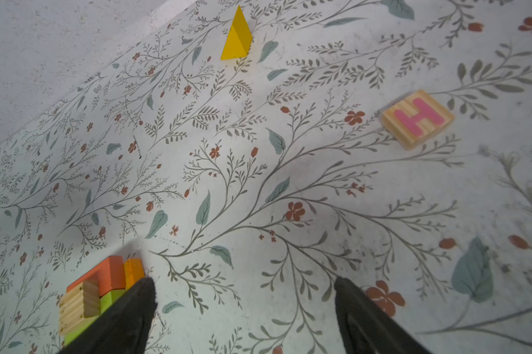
If the robot picked up the yellow block at [238, 43], it would carry it to the lime-green block at [111, 294] by moving it to the left in the frame.
Gripper direction (vertical, image) to get away from the yellow block at [238, 43]: down.
Toward the yellow block at [238, 43], the tan wood block at [416, 115] must move in the image in this vertical direction: up.
